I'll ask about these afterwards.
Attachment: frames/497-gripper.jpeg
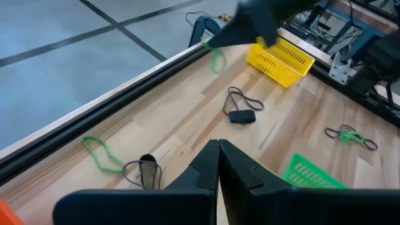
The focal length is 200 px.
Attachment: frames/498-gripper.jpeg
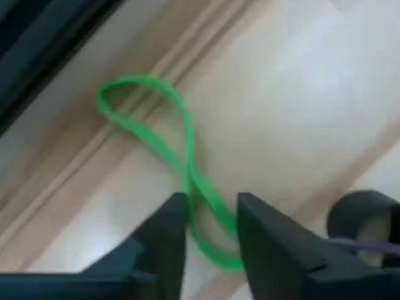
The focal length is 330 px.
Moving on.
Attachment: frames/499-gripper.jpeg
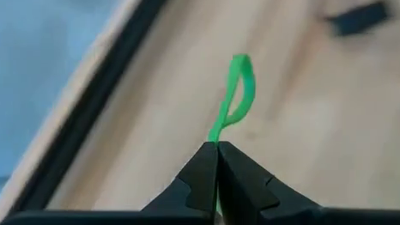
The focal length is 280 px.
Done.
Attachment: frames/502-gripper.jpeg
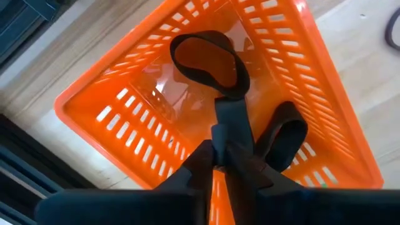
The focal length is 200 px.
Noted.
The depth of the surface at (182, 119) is 15.7 centimetres.
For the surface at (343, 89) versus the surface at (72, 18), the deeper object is the surface at (72, 18).
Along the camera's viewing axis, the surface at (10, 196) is 17.8 centimetres out.
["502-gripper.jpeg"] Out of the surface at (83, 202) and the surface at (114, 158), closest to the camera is the surface at (83, 202).
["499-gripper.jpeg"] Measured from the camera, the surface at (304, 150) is 23.9 centimetres away.
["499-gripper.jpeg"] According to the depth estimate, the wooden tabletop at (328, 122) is 24.2 centimetres from the camera.
